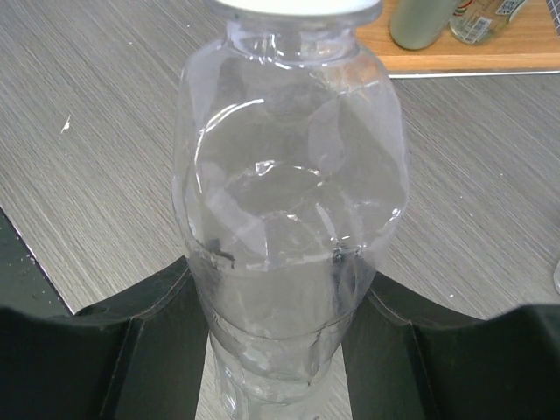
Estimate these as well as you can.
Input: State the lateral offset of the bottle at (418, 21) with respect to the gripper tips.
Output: 0.151 m right
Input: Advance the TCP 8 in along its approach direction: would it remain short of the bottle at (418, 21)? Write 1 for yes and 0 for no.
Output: 1
